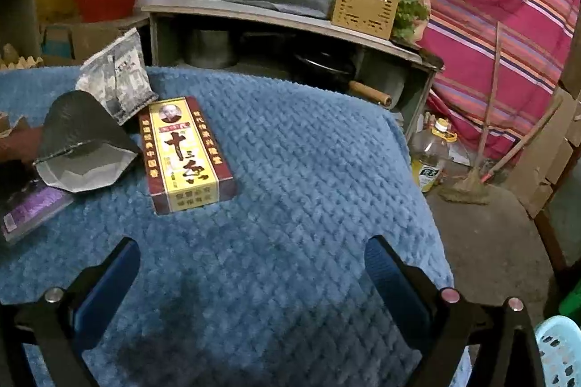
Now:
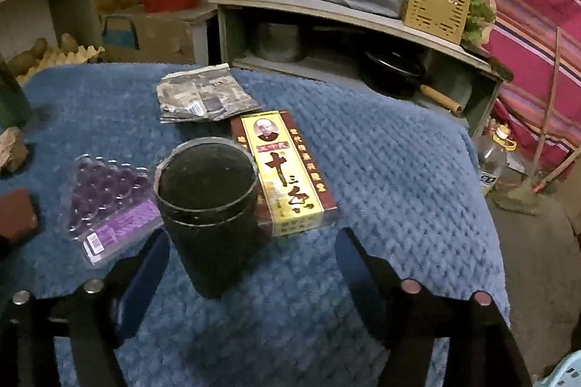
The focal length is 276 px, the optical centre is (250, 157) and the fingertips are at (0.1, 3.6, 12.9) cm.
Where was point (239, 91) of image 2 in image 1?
[142, 75]
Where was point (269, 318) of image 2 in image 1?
[164, 289]
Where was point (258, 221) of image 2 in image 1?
[152, 193]
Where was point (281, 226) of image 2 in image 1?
[176, 198]
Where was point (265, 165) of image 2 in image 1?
[164, 143]
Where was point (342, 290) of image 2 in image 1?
[243, 261]
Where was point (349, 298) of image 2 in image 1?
[250, 269]
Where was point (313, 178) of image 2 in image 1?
[210, 152]
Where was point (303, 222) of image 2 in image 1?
[199, 194]
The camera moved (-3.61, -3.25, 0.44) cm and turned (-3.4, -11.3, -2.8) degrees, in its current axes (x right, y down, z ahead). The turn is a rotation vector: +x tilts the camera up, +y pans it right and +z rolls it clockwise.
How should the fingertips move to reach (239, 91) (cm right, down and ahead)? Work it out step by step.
Same point in image 1: (142, 75)
Lens distortion: too large to triangulate
Depth by eye: about 27.9 cm
Right of the camera: about -1.2 cm
Down from the camera: about -6.8 cm
From the fingertips = (right, down, depth) - fingertips = (-1.2, -6.8, 27.9) - (0.1, 3.6, 12.9) = (-1.3, -10.4, 15.0) cm
If I closed now, would that point be between the fingertips? no
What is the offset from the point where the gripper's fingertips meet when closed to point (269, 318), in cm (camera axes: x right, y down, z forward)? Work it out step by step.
Same point in image 1: (164, 289)
Lens distortion: too large to triangulate
Depth by eye: about 14.8 cm
Right of the camera: about 1.1 cm
Down from the camera: about 9.9 cm
From the fingertips = (right, down, depth) - fingertips = (1.1, 9.9, 14.8) - (0.1, 3.6, 12.9) = (1.0, 6.3, 1.9) cm
If I closed now, would that point be between the fingertips? no
